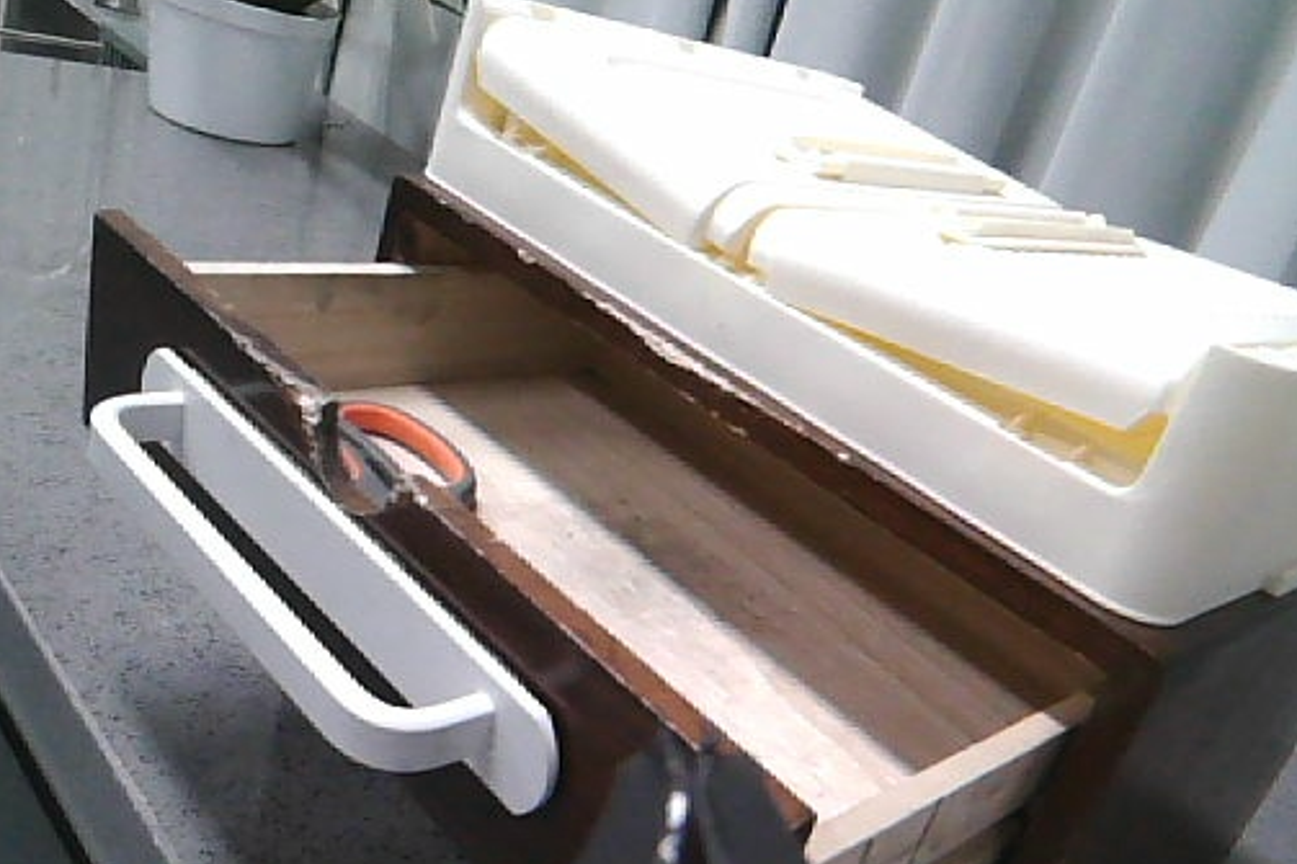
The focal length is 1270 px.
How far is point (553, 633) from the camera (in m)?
0.273
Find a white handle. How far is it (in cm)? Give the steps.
Pixel: (483, 723)
Opposite edges: (263, 661), (374, 546)
Size in pixels = sqrt((374 - 263)^2 + (661 - 546)^2) = 160 px
True size: about 3.9 cm
Distance from the camera = focal length * true size / size in pixels = 1270 * 3.9 / 160 = 31.0 cm
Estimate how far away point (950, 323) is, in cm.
34.6
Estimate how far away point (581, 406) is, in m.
0.549
